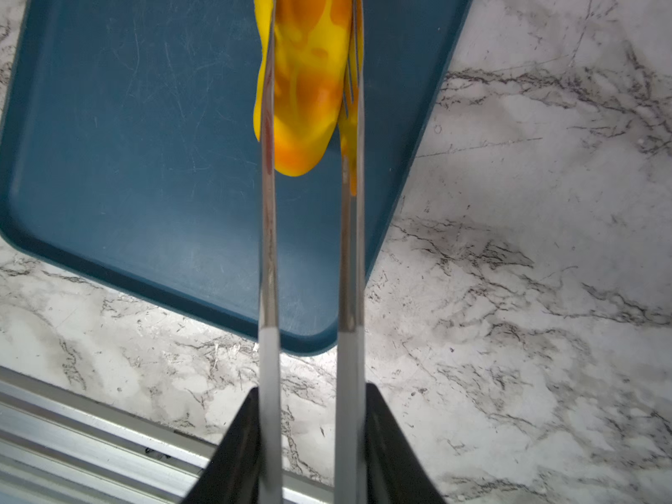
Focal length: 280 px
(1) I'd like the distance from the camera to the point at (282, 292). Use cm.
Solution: Maybe 21.0cm.
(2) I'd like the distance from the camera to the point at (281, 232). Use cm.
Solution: The point at (281, 232) sits about 20.4cm away.
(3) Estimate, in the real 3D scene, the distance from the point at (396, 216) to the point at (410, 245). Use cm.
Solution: Roughly 2.4cm in a straight line.
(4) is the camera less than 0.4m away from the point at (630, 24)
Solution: Yes.
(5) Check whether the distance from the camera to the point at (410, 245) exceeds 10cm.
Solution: Yes.
